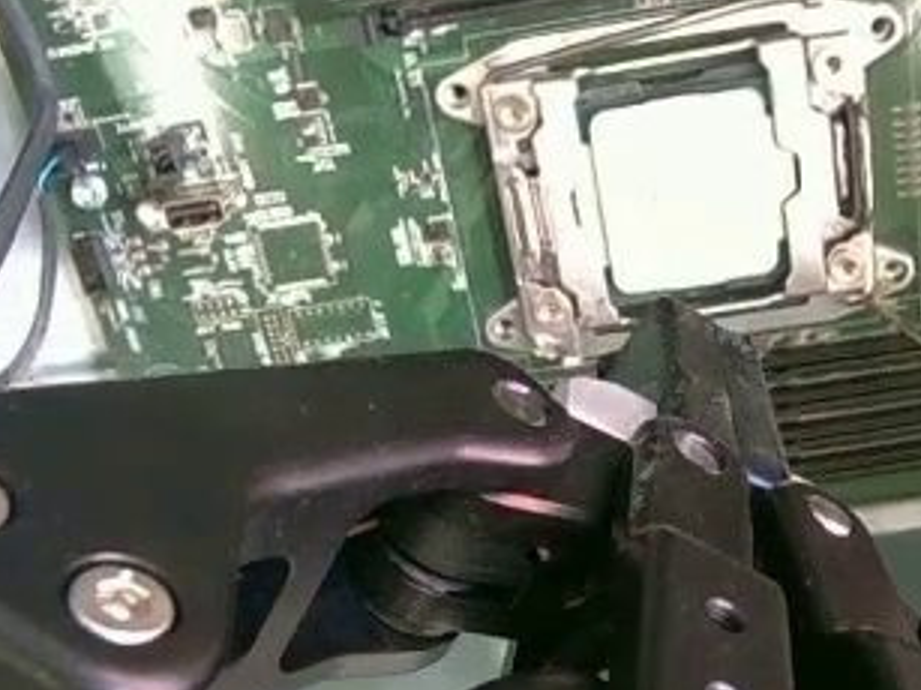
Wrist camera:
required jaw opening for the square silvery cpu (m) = 0.04
